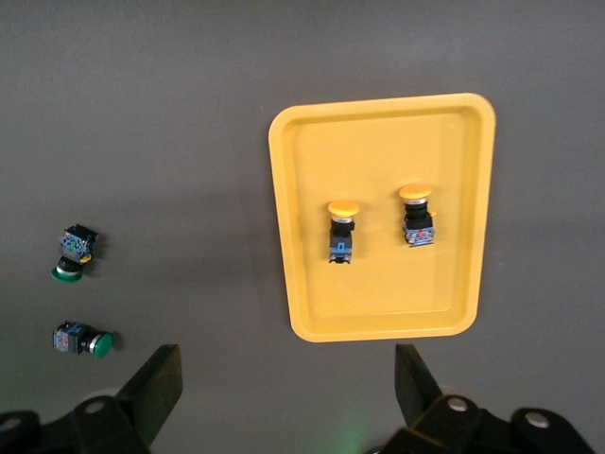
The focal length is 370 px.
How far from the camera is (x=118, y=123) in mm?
469

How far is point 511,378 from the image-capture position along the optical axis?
23.40 inches

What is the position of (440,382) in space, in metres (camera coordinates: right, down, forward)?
(0.224, 0.256, 0.603)

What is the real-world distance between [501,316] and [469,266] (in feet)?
0.401

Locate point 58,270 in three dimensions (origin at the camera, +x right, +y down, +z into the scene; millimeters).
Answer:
(-354, 60, 520)

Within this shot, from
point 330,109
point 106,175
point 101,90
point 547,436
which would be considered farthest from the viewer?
point 106,175

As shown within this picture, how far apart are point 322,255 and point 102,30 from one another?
1.292 ft

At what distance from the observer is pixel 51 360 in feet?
2.023

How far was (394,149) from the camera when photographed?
46.8cm

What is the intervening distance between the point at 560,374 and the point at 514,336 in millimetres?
113

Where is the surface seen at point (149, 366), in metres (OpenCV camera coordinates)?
(-0.056, 0.050, 0.131)

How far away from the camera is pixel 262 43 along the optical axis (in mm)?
430

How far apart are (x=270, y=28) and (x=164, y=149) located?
20.2 centimetres

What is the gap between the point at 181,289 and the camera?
55.6 centimetres

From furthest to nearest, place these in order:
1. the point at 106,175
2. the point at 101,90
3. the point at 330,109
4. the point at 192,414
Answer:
the point at 192,414 > the point at 106,175 > the point at 101,90 > the point at 330,109

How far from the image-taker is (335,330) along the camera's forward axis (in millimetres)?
554

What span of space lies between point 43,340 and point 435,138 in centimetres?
68.3

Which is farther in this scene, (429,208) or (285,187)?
(429,208)

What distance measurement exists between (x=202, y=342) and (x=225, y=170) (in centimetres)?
28.8

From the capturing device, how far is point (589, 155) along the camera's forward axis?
0.461m

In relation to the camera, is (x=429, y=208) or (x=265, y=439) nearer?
(x=429, y=208)

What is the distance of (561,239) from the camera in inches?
19.84

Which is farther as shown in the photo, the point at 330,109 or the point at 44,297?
the point at 44,297
